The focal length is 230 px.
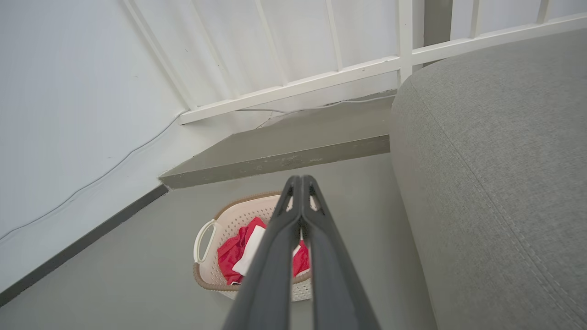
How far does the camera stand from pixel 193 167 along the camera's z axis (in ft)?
3.008

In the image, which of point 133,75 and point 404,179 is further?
point 133,75

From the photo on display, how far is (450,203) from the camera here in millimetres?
247

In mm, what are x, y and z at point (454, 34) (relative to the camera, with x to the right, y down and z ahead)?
(572, -465, 779)

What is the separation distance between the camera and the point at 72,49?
64.1 centimetres

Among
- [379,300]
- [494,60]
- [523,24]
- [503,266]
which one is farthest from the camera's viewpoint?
[523,24]

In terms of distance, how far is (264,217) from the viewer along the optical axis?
0.595 meters

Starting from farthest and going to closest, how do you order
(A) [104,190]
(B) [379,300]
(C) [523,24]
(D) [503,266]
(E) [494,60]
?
(A) [104,190], (C) [523,24], (B) [379,300], (E) [494,60], (D) [503,266]

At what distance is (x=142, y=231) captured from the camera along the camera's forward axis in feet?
2.669

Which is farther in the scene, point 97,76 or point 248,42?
point 248,42

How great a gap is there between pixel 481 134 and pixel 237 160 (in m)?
0.743

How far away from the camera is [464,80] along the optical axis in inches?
12.74

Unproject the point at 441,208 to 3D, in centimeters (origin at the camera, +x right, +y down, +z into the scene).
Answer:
(17.2, 5.3, 26.1)

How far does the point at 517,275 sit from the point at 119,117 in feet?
3.393

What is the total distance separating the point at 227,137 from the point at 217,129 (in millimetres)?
62

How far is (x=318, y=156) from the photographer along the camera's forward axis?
0.783 meters

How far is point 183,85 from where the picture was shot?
0.828 metres

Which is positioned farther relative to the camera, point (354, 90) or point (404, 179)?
point (354, 90)

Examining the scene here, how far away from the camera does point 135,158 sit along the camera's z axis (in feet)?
2.804

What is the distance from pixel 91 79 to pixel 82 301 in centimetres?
69.4

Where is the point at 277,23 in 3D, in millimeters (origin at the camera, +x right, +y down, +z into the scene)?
(-67, -558, 881)

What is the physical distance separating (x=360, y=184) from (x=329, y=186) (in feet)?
0.313

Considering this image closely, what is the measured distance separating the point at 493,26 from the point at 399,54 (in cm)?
29.9
